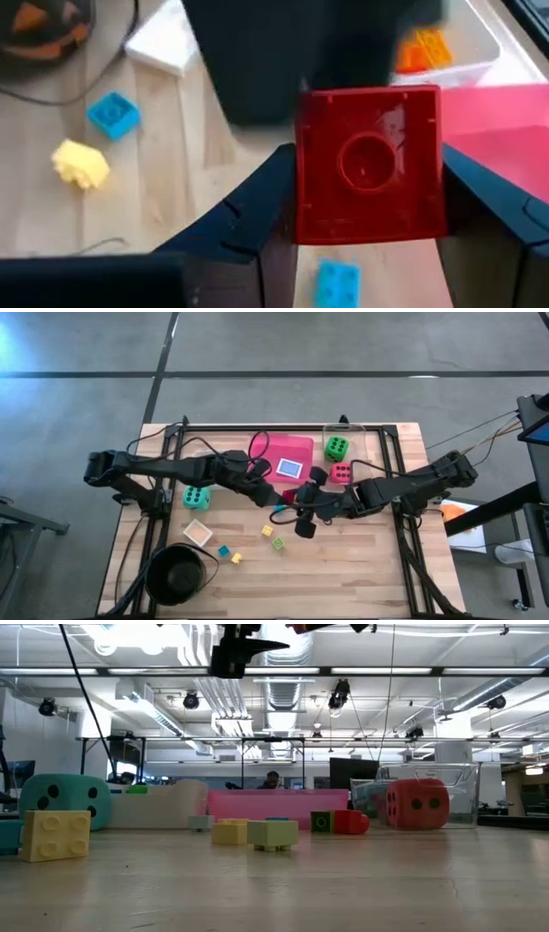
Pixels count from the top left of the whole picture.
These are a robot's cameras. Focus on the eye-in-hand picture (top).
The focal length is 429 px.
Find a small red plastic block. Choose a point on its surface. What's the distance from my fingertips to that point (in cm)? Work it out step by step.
Where the fingertips would meet: pixel (372, 167), depth: about 10.9 cm
Small red plastic block: pixel (370, 181), depth: about 8.9 cm
Ahead = object depth - fingertip depth = 8.9 - 10.9 = -2.0 cm
Right of the fingertips: about -0.2 cm
Down from the fingertips: about 0.0 cm
Total distance = sqrt(ahead^2 + right^2 + down^2) = sqrt((-2.0)^2 + (-0.2)^2 + 0.0^2) = 2.0 cm
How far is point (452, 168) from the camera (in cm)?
8.9
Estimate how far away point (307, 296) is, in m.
0.334
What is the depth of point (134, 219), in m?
0.350
